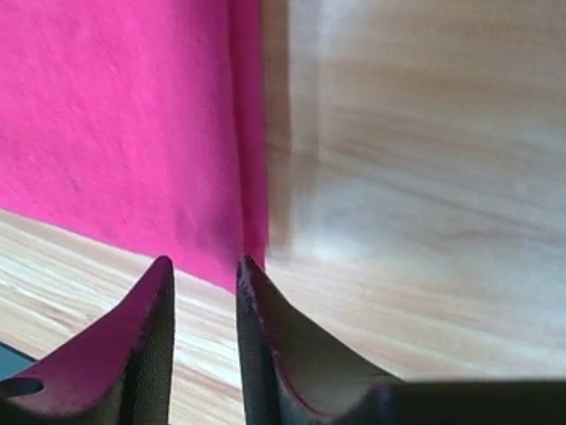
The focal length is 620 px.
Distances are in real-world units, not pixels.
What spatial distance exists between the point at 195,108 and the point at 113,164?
3.7 cm

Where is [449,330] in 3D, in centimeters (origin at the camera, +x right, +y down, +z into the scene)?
(4.1, 2.9, 16.1)

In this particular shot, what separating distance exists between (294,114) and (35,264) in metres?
0.160

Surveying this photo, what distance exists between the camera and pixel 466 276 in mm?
146

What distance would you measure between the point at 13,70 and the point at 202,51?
0.195 ft

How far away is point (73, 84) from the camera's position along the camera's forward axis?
14.1 cm

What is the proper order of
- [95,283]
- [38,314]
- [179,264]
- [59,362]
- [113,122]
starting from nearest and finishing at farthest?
[59,362] → [113,122] → [179,264] → [95,283] → [38,314]

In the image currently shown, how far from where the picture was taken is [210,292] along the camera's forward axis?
7.88 inches

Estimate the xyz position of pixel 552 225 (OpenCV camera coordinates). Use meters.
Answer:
(0.052, 0.002, 0.126)

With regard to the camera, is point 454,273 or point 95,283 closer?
point 454,273

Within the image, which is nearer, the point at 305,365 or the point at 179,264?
the point at 305,365

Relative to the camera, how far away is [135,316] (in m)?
0.103

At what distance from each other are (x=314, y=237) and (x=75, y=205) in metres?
0.070

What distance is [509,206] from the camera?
0.417 feet

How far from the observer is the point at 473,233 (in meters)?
0.136

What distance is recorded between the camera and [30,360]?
0.335 meters

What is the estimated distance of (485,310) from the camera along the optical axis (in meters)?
0.150

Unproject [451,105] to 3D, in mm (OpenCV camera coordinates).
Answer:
(31, -20, 117)

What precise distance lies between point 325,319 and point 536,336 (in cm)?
5.6

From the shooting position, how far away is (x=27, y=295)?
27.5 centimetres

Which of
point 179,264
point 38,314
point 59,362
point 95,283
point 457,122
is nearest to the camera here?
point 59,362

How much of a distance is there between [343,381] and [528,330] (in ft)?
0.279

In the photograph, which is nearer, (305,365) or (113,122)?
(305,365)
